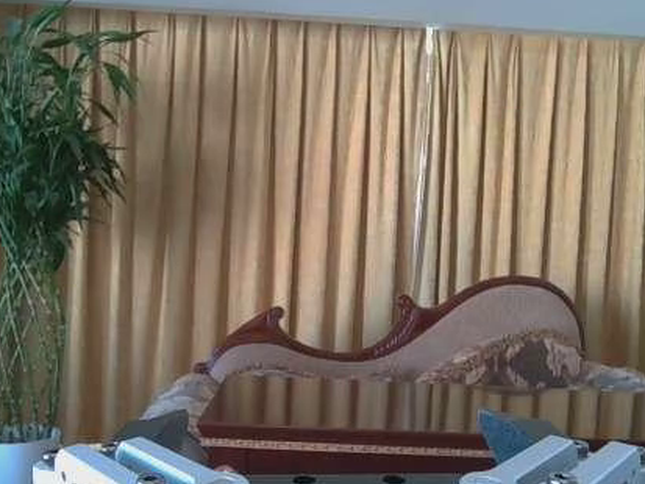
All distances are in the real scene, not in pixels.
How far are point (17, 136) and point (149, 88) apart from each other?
0.98m

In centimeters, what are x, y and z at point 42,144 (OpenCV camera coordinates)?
(-110.0, -38.3, 240.3)

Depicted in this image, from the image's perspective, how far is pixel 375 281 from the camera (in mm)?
3214

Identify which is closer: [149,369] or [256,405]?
[256,405]

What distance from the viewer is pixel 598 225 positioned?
3324mm

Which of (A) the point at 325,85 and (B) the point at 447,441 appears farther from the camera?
(A) the point at 325,85

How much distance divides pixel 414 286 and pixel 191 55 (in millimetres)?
1664

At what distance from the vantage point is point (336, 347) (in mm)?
3219

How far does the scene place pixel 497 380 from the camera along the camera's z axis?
240.5cm

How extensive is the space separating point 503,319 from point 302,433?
1.78 m

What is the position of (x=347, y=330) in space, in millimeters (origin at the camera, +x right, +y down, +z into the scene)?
(129, 465, 3220)

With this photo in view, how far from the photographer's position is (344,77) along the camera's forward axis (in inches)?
128.86

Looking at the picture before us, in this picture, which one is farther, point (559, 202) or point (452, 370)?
point (559, 202)

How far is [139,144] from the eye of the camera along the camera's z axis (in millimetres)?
3183

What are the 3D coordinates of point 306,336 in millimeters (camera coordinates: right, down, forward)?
(-83, 491, 3169)

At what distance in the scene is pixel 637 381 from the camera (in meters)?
2.22

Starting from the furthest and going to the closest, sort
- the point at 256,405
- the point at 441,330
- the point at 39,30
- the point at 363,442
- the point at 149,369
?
the point at 149,369
the point at 441,330
the point at 39,30
the point at 256,405
the point at 363,442

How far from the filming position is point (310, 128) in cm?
324.6

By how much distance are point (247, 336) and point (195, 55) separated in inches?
60.04

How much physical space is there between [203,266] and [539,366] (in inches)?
67.02

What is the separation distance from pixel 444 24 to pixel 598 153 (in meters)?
1.10

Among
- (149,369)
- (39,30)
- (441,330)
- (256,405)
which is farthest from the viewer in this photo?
(149,369)

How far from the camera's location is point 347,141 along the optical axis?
324.7 centimetres
